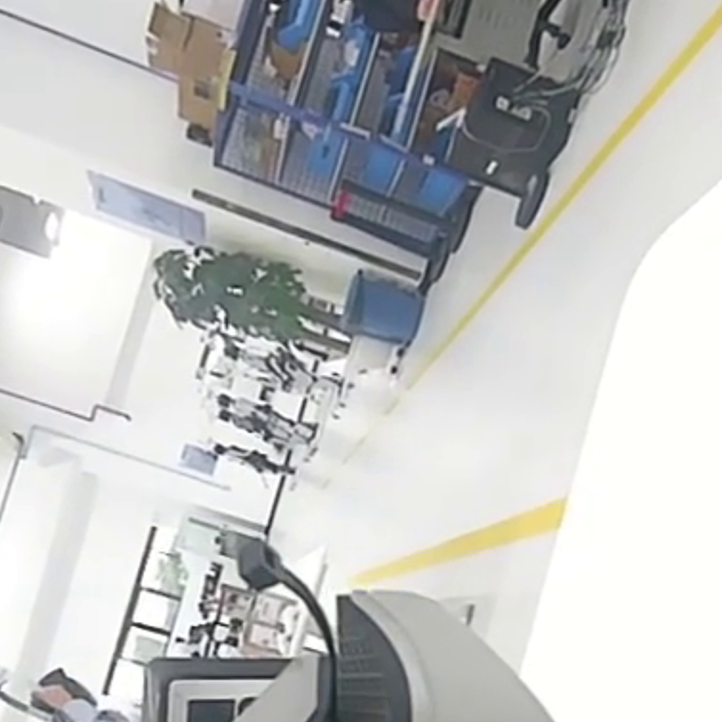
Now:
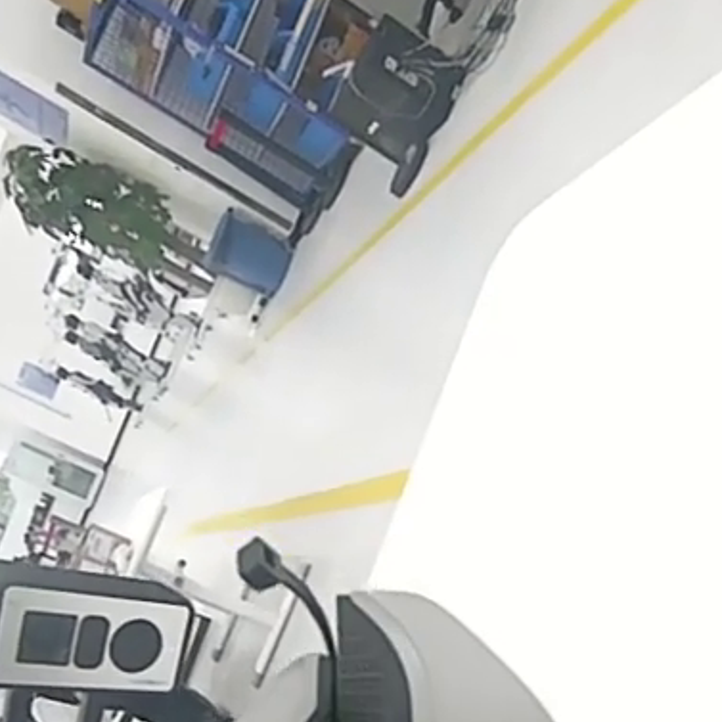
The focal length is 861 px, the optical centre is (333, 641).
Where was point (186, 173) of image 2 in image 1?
[315, 245]
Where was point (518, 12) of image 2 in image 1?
[627, 25]
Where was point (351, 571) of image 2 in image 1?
[516, 608]
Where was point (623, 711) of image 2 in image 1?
out of view
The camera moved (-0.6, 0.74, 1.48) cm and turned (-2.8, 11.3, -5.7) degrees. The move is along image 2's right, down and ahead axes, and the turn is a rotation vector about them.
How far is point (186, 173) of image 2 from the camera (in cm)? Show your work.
In image 1: (315, 245)
Lens distortion: small
With the camera's turn undone = (315, 245) rotated by (2.8, -11.3, 5.7) degrees = (184, 176)
Parallax in y = 176 − 173 = 3 px, too small to triangulate
Depth by eye ≈ 456.8 cm
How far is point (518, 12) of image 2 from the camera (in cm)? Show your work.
In image 1: (627, 25)
Lens distortion: small
With the camera's turn undone = (627, 25) rotated by (2.8, -11.3, 5.7) degrees = (514, 18)
Parallax in y = 18 − 12 = 6 px, too small to triangulate
Depth by eye ≈ 323.3 cm
